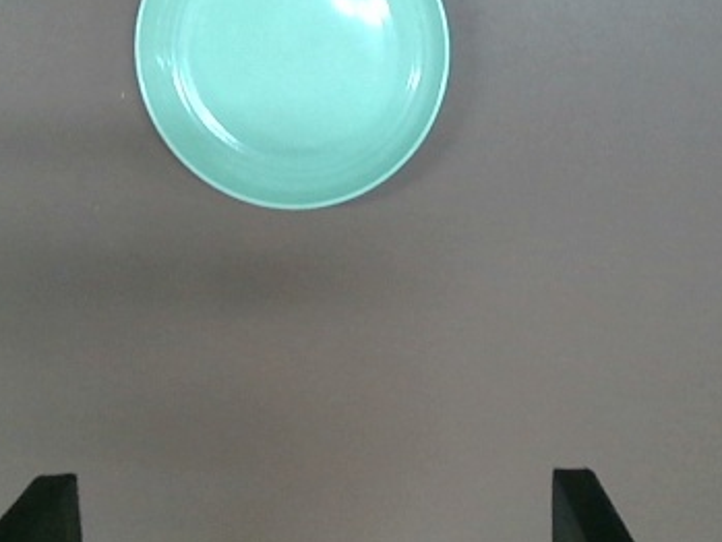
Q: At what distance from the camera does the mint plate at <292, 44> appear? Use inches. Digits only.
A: 20.5
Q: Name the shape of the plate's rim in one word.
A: Round
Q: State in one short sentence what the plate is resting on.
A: The plate is resting on a plain grey surface.
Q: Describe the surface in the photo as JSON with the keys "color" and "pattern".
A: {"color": "grey", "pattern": "plain"}
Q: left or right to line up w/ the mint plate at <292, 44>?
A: left
